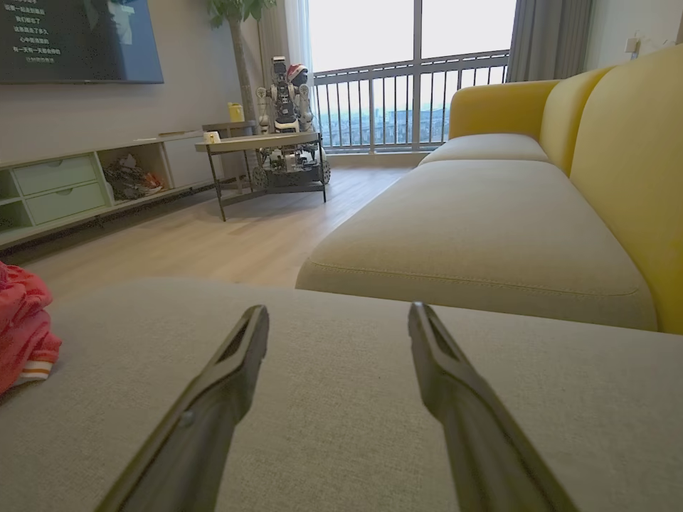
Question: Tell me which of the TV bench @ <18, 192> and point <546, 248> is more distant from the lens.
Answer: TV bench @ <18, 192>

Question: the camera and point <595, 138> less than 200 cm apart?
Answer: Yes.

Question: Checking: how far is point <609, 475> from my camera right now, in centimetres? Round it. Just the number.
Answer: 18

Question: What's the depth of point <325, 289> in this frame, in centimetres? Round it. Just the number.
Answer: 62

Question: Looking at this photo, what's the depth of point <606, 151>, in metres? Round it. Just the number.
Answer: 0.90

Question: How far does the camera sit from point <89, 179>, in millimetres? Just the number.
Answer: 2008

